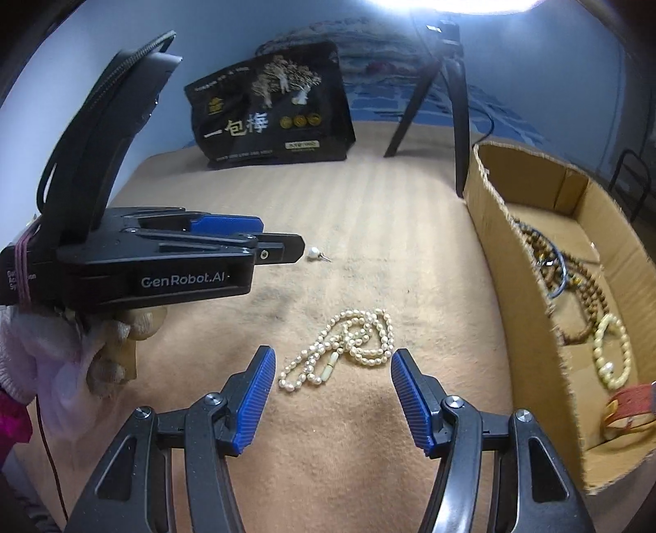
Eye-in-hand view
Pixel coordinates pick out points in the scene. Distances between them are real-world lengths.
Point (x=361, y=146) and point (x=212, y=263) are 31.1 cm apart.
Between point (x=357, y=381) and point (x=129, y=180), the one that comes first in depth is point (x=357, y=381).
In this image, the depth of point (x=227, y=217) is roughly 15.8 cm.
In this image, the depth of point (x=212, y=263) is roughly 8.7 cm.
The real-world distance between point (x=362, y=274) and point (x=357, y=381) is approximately 7.8 cm.
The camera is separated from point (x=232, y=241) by 10.6 cm.
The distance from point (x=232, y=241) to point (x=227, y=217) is 6.4 cm.
